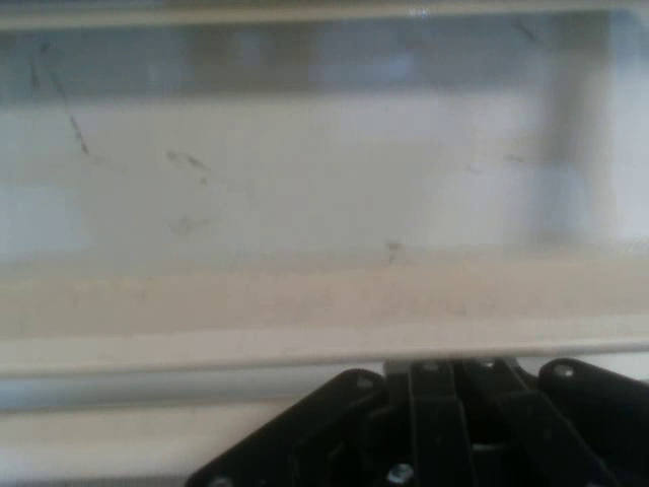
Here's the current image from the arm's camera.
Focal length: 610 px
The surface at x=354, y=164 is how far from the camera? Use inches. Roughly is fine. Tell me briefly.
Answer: 13in from the camera.
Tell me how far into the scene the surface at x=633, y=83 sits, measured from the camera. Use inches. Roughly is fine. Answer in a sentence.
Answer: The depth is 13in.
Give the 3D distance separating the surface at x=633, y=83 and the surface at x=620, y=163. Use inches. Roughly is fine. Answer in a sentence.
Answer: I get 2in.
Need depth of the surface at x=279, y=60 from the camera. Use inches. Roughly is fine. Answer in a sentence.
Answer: I'd say 14in.
